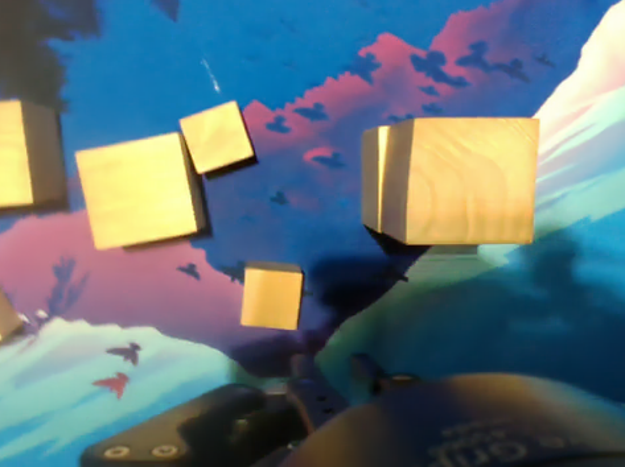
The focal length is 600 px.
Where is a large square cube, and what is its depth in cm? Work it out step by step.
Position in the image: (459, 158)
Endpoints: (383, 181), (534, 181)
Span in pixels = 534 - 383 = 151 px
Physical span: about 6.0 cm
Depth = focal length * physical span / span in pixels = 600 * 6.0 / 151 = 23.8 cm
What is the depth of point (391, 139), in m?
0.263
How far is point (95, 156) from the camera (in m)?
0.282
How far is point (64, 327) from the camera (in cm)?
34.1
